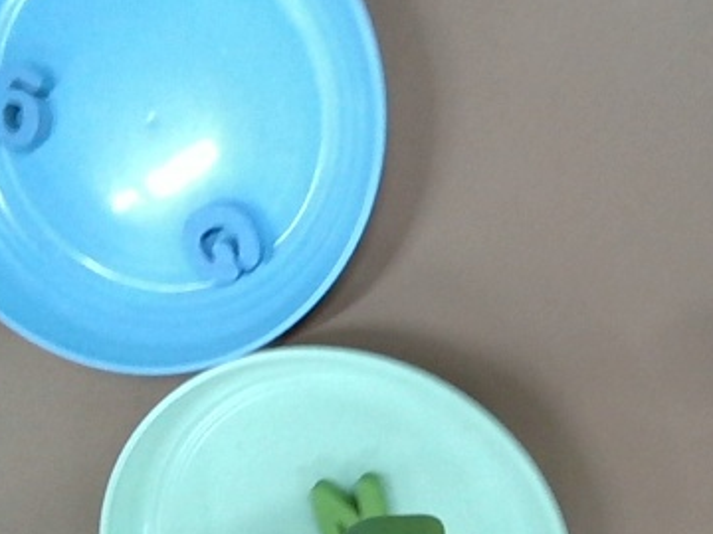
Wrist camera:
is the spot at pixel (220, 517) further away than 6in from cam
Yes.
Please give distance of the spot at pixel (222, 303) from the spot at pixel (399, 442). Tell me briefly.
Somewhere around 3.6in.
Depth reading at the spot at pixel (553, 475)? Tell me briefly.
About 12.1in from the camera.
